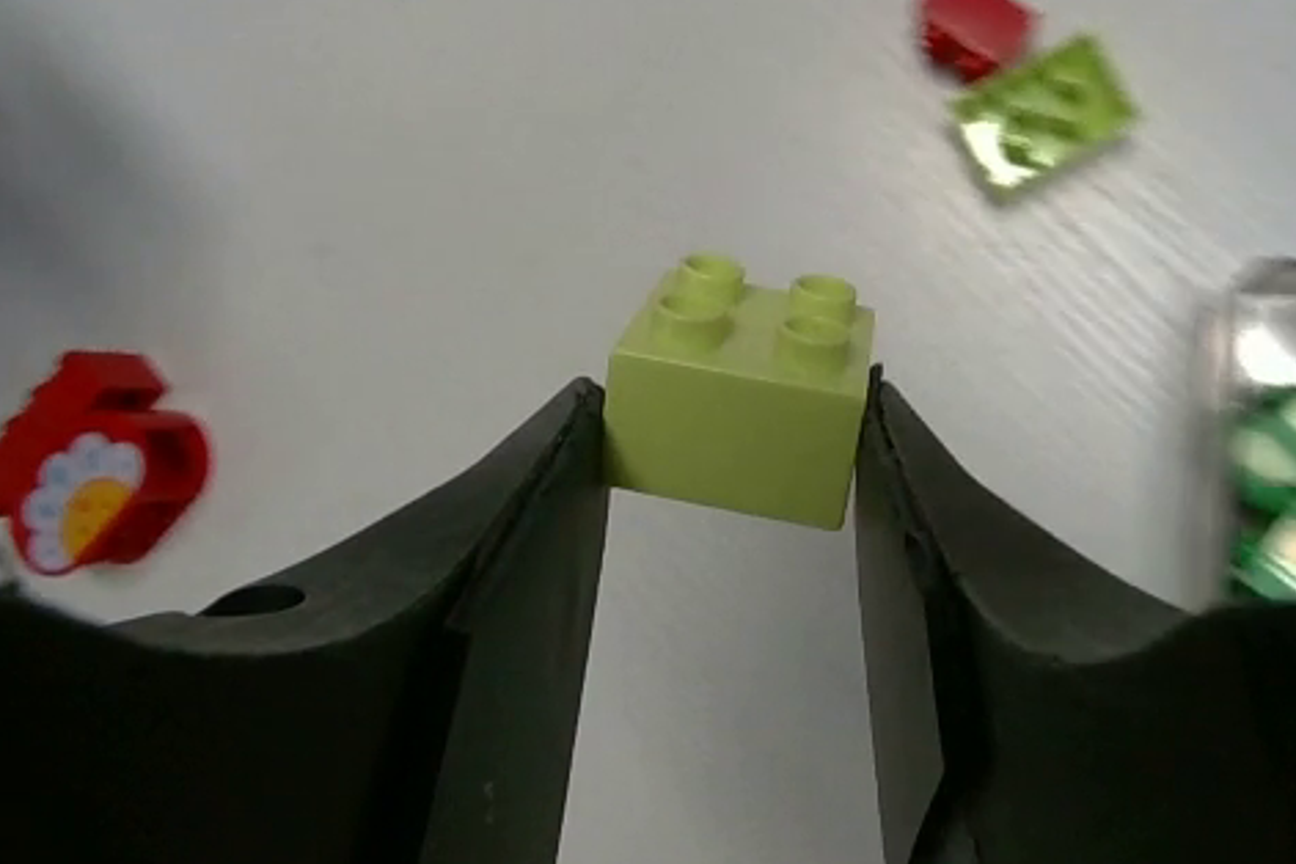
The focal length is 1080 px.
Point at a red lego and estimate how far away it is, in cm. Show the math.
Pixel: (92, 471)
Opposite edges: (23, 408), (163, 532)
Span in pixels = sqrt((163 - 23)**2 + (532 - 408)**2) = 187 px
True span ~ 6.4 cm
Depth = focal length * true span / span in pixels = 1080 * 6.4 / 187 = 37.0 cm
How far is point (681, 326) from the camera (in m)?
0.137
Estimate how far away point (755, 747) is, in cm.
33.8
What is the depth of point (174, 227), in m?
0.405
